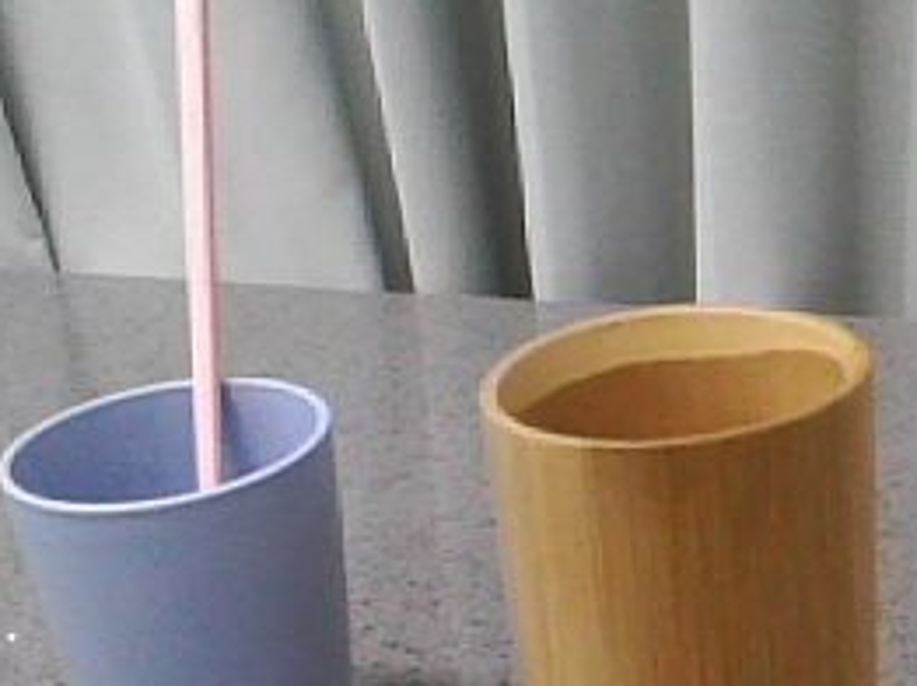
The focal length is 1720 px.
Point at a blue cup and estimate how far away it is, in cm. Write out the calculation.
Position in the image: (194, 607)
Edge pixels: (50, 629), (343, 603)
Apparent size = √((343 - 50)² + (629 - 603)²) = 294 px
Actual size ≈ 6.9 cm
Depth = focal length × actual size / apparent size = 1720 × 6.9 / 294 = 40.4 cm
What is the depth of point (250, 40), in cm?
80.6
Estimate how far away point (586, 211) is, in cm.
80.3
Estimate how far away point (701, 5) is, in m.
0.725
